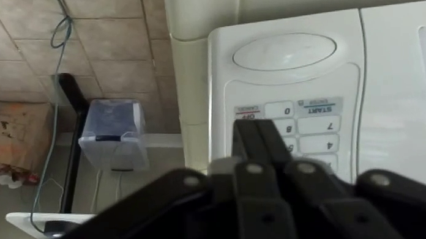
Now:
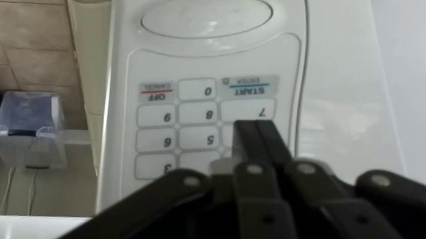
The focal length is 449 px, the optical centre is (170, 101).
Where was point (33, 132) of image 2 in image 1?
[118, 137]
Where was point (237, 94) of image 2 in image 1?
[310, 112]
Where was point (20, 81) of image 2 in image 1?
[104, 90]
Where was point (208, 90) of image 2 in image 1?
[287, 110]
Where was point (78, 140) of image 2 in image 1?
[159, 144]
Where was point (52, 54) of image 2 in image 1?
[132, 63]
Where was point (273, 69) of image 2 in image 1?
[338, 92]
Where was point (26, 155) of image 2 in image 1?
[111, 159]
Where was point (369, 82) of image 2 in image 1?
[417, 99]
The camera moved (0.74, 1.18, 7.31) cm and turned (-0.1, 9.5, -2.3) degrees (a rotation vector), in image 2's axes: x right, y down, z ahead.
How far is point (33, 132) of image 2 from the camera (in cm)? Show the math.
In image 1: (118, 137)
Lens distortion: small
Without the rotation = (118, 137) rotated by (0.1, -9.5, 2.3) degrees = (39, 134)
Shift in x = 39 - 33 = 6 px, too small to triangulate
Depth ≈ 217.0 cm
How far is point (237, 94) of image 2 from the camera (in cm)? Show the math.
In image 1: (310, 112)
Lens distortion: small
Without the rotation = (310, 112) rotated by (0.1, -9.5, 2.3) degrees = (231, 115)
Shift in y = 115 - 94 = 21 px
Pixels from centre = 115 - 101 = 14 px
Depth = (focal length · move down - pixels from centre · move ahead) / shift = (449 · 1.18 - 14 · 7.31) / 21 = (529.82 - 102.34) / 21 = 427.48 / 21 = 20.4 cm
